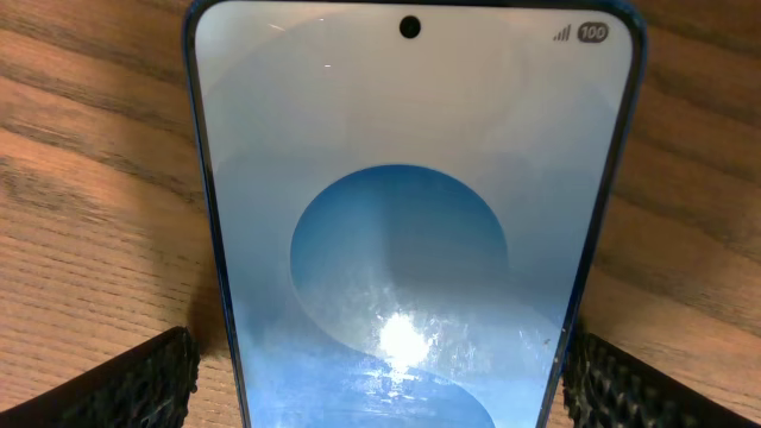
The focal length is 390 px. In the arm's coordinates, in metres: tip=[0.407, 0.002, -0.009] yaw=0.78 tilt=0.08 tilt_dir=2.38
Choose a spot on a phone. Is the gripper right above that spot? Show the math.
Phone: pixel (410, 125)
Spot straight below the gripper: (379, 351)
Gap right in the picture ≈ 0.005 m
Gap up in the picture ≈ 0.055 m
Picture right, in the arm's axes = (cos(yaw), sin(yaw)) = (cos(0.78), sin(0.78)) = (0.711, 0.703)
Picture up, in the arm's axes = (-sin(yaw), cos(yaw)) = (-0.703, 0.711)
Move = gap right * picture right + gap up * picture up = 0.005 * (0.711, 0.703) + 0.055 * (-0.703, 0.711) = (-0.035, 0.043) m
New position = tip + move = (0.407, 0.002) + (-0.035, 0.043) = (0.372, 0.045) m
Distance to move = sqrt((-0.035)^2 + 0.043^2) = 0.055 m
Lined up (within 0.02 m)? 0.055 >= 0.02, so no
